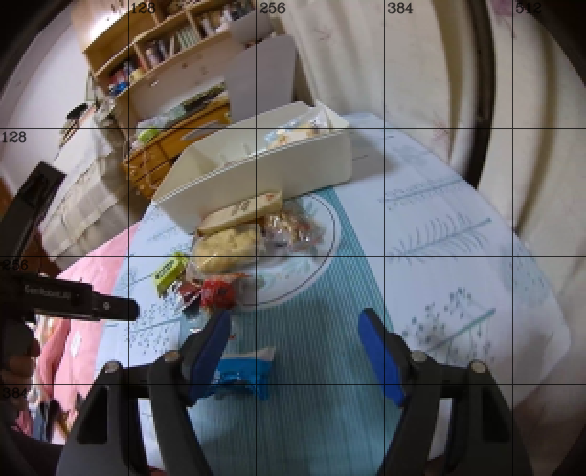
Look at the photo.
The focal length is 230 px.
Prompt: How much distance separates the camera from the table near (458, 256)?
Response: 189 millimeters

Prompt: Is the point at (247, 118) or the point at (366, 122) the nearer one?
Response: the point at (366, 122)

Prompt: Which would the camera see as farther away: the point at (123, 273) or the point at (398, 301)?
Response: the point at (123, 273)

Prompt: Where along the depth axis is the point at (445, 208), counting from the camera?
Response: 232 millimeters

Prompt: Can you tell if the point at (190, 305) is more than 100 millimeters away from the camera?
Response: yes

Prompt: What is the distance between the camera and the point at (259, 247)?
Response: 249 millimeters

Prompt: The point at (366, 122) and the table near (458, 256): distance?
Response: 409 millimeters

